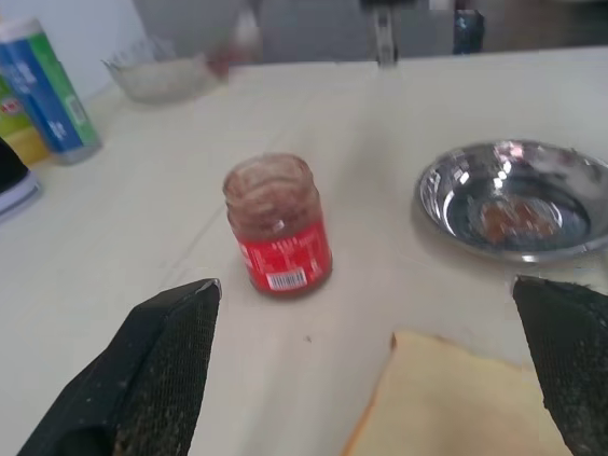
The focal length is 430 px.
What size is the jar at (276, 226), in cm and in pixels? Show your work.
Actual size ≈ 8.5 cm
Opposite edges: (263, 156), (290, 293)
Size in pixels = √((290 - 263)² + (293 - 156)²) = 140 px
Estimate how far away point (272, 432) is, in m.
0.206
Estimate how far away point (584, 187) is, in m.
0.293
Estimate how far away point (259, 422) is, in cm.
21.1
